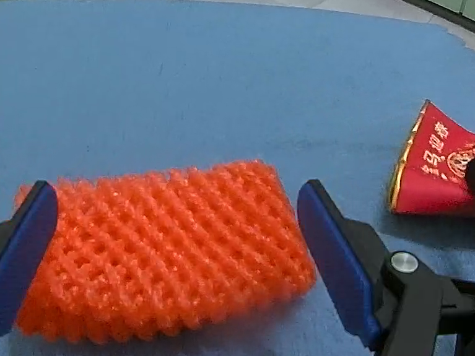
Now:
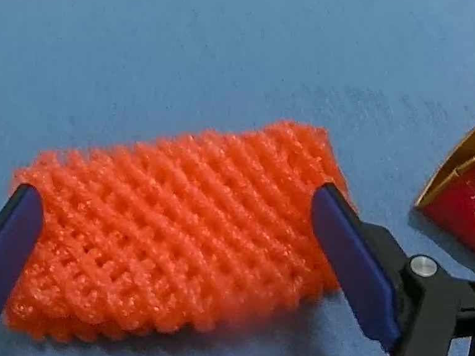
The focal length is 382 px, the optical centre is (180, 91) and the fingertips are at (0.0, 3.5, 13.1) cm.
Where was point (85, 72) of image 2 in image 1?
[73, 127]
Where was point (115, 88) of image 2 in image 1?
[98, 139]
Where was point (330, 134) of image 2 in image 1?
[279, 171]
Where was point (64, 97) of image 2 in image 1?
[54, 147]
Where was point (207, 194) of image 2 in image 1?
[172, 217]
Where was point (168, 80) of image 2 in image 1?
[142, 131]
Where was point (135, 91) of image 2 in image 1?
[115, 142]
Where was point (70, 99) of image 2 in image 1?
[59, 149]
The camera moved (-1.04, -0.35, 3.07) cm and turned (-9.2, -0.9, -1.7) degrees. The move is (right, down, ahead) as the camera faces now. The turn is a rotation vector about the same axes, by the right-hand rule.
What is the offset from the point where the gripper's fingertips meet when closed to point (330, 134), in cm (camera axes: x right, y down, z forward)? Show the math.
Match in image 1: (279, 171)
Lens distortion: too large to triangulate
Estimated depth ≈ 17.3 cm
Right of the camera ≈ 7.2 cm
Down from the camera ≈ 2.0 cm
From the fingertips = (right, down, depth) − fingertips = (7.2, 2.0, 17.3) − (0.0, 3.5, 13.1) = (7.2, -1.5, 4.2) cm
Between the fingers? no
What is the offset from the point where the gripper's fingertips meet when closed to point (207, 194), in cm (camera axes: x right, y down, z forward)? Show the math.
Match in image 1: (172, 217)
Lens distortion: too large to triangulate
Estimated depth ≈ 11.9 cm
Right of the camera = (x − centre x) × depth ÷ focal length = (207 − 180) × 11.9 ÷ 382 = 0.8 cm
Down from the camera = (y − centre y) × depth ÷ focal length = (194 − 91) × 11.9 ÷ 382 = 3.2 cm
From the fingertips = (right, down, depth) − fingertips = (0.8, 3.2, 11.9) − (0.0, 3.5, 13.1) = (0.8, -0.3, -1.2) cm
Between the fingers? yes
